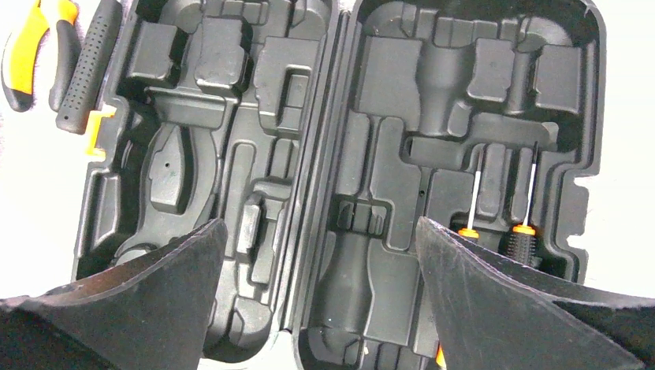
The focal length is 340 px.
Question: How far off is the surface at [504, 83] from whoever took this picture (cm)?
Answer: 20 cm.

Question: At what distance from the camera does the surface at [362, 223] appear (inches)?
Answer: 9 in.

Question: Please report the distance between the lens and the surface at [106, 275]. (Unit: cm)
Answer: 8 cm.

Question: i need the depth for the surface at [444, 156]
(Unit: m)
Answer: 0.22 m.

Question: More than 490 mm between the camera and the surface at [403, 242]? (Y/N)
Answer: N.

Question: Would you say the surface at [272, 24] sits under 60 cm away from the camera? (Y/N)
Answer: Y.

